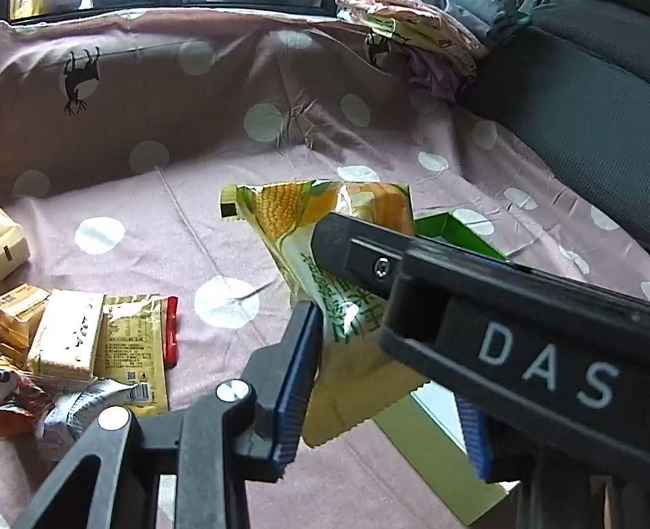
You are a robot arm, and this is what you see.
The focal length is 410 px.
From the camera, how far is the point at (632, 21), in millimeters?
Approximately 663 mm.

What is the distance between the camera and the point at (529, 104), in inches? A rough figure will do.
Its depth is about 30 in.

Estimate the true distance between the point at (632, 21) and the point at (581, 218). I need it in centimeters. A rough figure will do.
Best guess: 57 cm.

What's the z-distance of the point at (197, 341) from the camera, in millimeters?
The depth is 364 mm.

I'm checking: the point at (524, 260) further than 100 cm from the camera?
no

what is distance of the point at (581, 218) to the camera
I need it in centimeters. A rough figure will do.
Maybe 66 cm.

